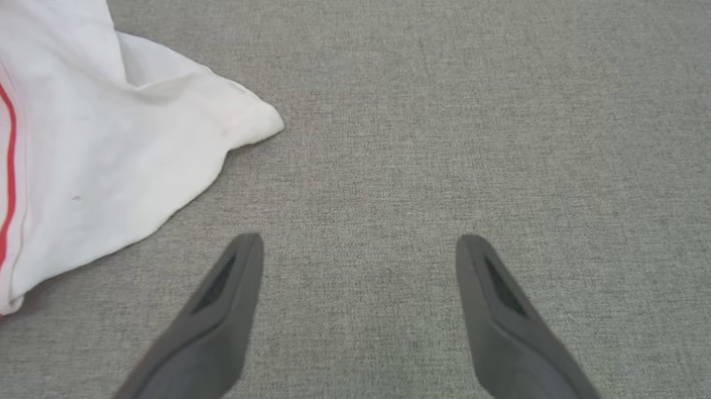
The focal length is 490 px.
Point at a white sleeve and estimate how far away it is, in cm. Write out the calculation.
Position in the image: (131, 120)
Edges: (16, 141), (281, 120)
Apparent span = √((281 - 16)² + (141 - 120)²) = 266 px
True span ≈ 11.3 cm
Distance from the camera = focal length · true span / apparent span = 490 · 11.3 / 266 = 20.8 cm
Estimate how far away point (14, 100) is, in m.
0.211
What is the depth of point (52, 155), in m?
0.193
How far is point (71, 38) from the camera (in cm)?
21.2
